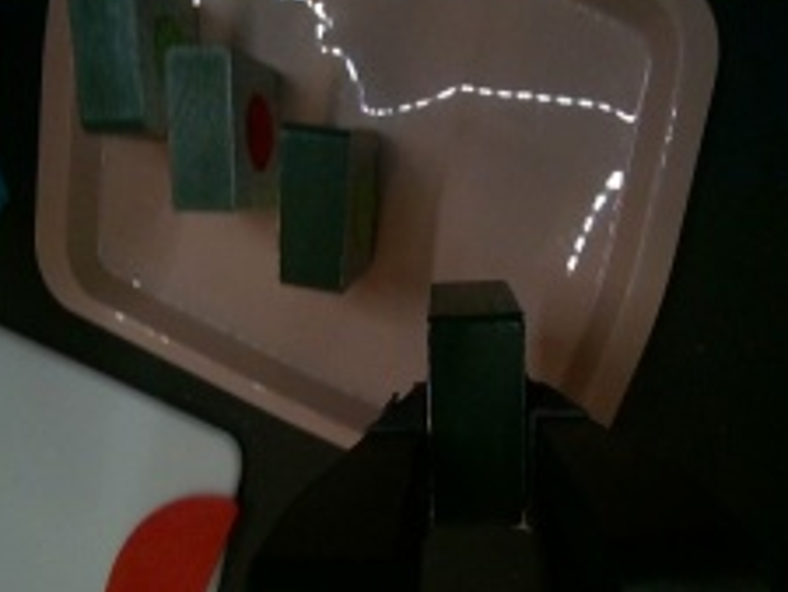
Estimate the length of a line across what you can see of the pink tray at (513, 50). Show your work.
Physical span ≈ 23.3 cm
Edges: (40, 168), (691, 168)
Span in the image = 691 - 40 = 651 px
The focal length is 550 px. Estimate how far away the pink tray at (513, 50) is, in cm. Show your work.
Depth = focal length × physical span / span in the image = 550 × 23.3 / 651 = 19.7 cm
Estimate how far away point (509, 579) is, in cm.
21.2
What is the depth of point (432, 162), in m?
0.194
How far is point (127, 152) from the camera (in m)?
0.208
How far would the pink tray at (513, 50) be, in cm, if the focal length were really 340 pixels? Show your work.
Depth = focal length × physical span / span in the image = 340 × 23.3 / 651 = 12.2 cm
